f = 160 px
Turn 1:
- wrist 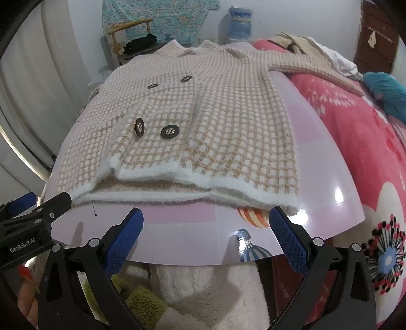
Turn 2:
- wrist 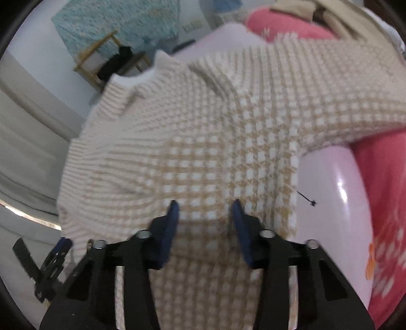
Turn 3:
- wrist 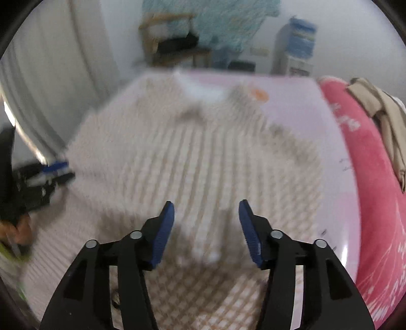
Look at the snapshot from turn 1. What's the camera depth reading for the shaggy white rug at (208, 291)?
That's 129 mm.
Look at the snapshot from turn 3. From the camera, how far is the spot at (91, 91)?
Looks like 993 mm.
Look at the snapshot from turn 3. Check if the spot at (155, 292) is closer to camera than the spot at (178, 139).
Yes.
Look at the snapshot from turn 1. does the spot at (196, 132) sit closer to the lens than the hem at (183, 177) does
No.
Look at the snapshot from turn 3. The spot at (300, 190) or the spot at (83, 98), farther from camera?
I think the spot at (83, 98).
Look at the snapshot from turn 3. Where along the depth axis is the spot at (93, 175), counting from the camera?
158 mm or so.
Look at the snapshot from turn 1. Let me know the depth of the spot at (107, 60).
That's 1215 mm.
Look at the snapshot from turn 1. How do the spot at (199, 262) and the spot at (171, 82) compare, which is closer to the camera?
That's the spot at (199, 262).
